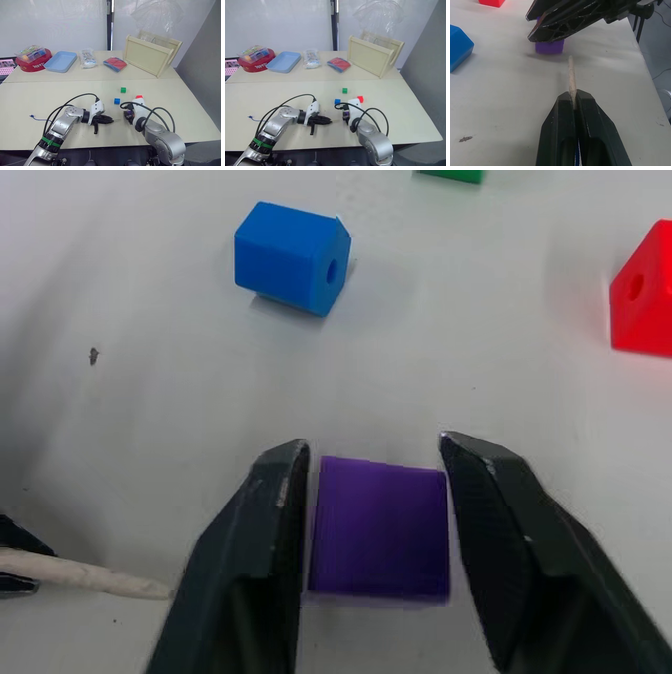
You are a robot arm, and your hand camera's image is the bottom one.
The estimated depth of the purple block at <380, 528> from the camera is 9 centimeters.
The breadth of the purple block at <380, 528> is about 3 centimeters.
